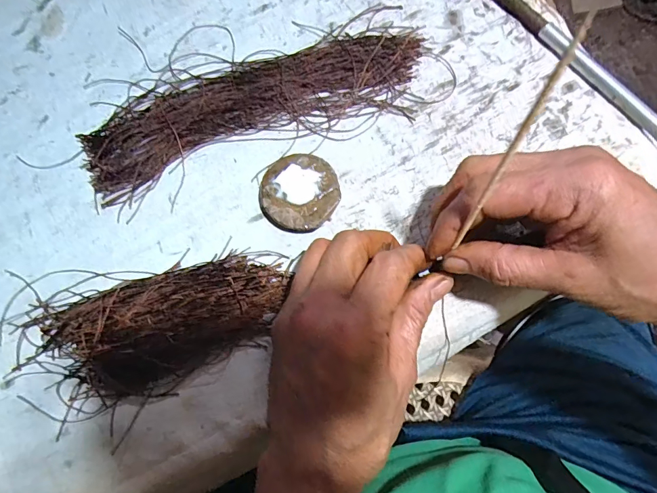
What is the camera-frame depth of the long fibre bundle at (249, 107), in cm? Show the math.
Edges: (85, 162), (422, 55)
Actual size across the view ≈ 23.8 cm
Size in pixels = √((422 − 85)² + (162 − 55)²) = 354 px
Focal length ≈ 400 px
Depth = focal length × actual size / size in pixels = 400 × 23.8 / 354 = 26.9 cm
